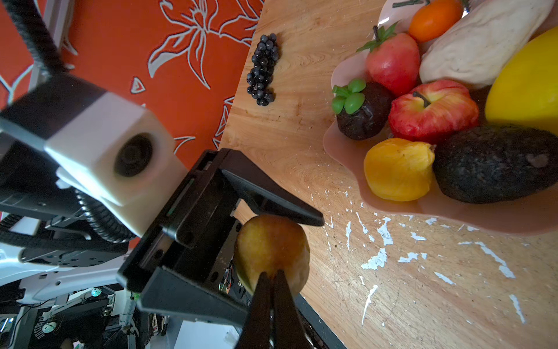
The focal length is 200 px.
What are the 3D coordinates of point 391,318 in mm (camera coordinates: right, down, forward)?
(138, 162, 224)

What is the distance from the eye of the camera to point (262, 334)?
6.0cm

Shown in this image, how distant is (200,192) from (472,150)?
189 mm

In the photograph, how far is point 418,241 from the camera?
0.725 feet

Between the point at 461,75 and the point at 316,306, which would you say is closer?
the point at 461,75

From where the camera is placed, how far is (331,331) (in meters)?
0.274

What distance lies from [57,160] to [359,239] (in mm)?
295

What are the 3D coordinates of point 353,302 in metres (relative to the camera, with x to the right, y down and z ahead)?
(0.108, 0.166, 0.259)

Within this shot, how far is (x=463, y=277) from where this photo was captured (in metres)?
0.190

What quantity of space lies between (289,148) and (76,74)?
541 mm

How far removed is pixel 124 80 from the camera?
0.527 meters

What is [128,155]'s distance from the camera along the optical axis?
0.084 metres

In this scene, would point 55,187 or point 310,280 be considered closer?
point 55,187

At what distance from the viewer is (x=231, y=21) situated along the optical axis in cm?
64.1

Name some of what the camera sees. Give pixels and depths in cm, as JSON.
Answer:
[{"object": "strawberry", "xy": [393, 60], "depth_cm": 20.7}, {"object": "pale whitish fruit", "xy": [482, 42], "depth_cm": 16.1}, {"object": "avocado", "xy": [495, 163], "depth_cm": 12.1}, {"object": "small yellow fruit", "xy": [399, 167], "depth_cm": 16.8}, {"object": "fruit bowl", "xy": [482, 222], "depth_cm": 14.6}, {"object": "brownish-yellow pear", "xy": [272, 245], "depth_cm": 11.3}]

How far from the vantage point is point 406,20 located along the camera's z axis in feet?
0.747

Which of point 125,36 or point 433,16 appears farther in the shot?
point 125,36

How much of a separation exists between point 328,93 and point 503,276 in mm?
306
